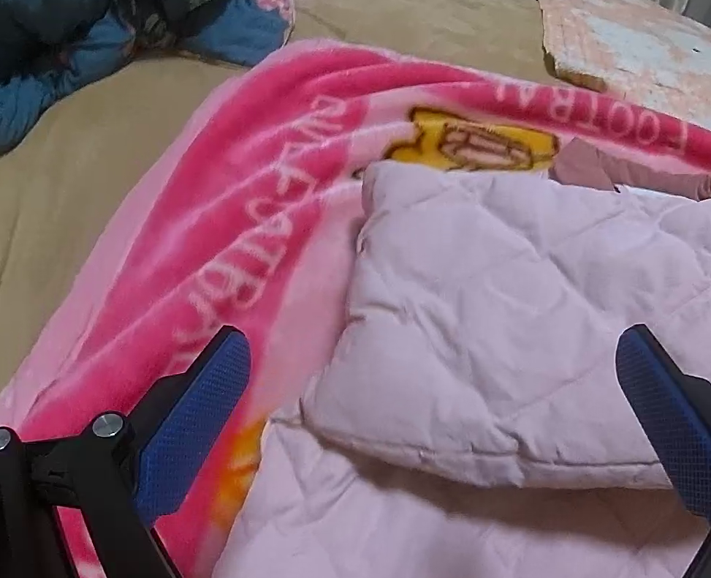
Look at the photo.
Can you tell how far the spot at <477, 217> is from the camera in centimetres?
25.8cm
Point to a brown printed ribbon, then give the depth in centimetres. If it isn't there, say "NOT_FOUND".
NOT_FOUND
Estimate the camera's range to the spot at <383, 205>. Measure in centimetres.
27.3cm
